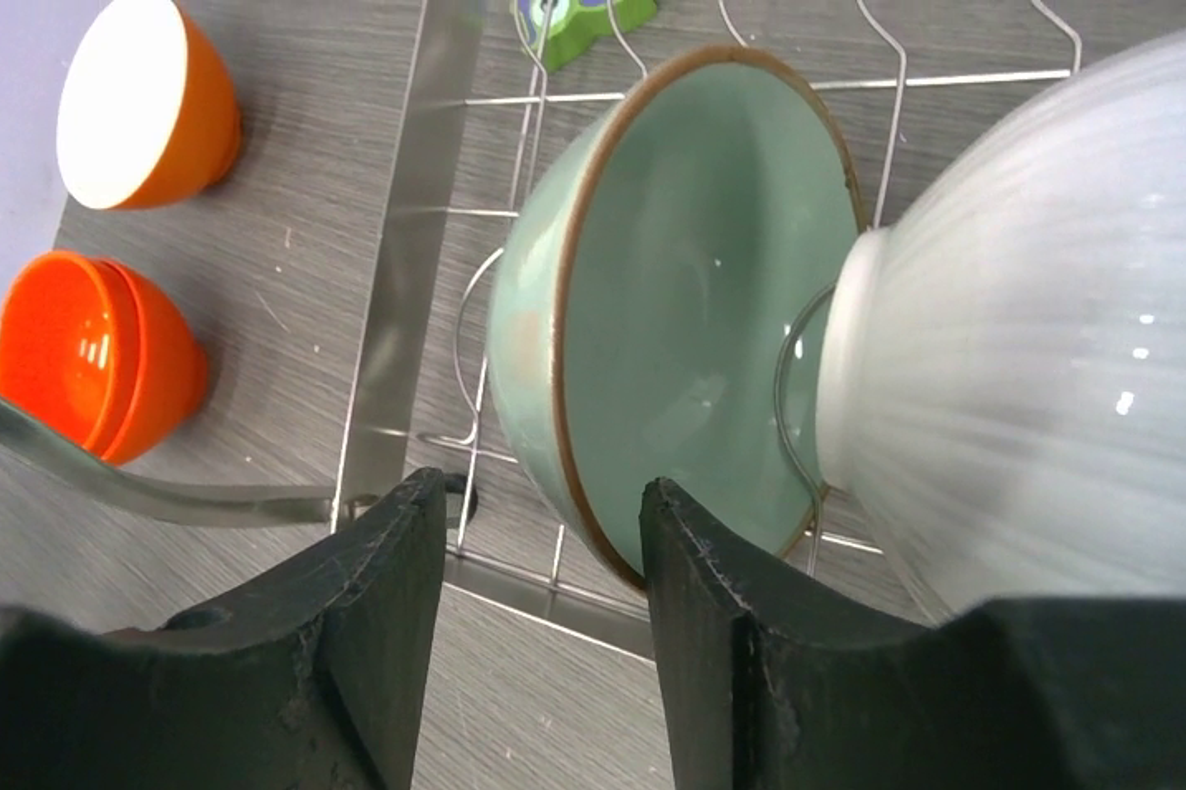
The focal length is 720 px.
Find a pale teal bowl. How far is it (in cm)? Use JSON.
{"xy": [690, 299], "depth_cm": 17.3}
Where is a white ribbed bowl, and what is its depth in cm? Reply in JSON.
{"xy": [1052, 331], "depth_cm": 9.0}
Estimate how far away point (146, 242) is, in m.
0.44
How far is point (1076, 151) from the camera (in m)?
0.10
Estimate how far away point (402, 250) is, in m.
0.26
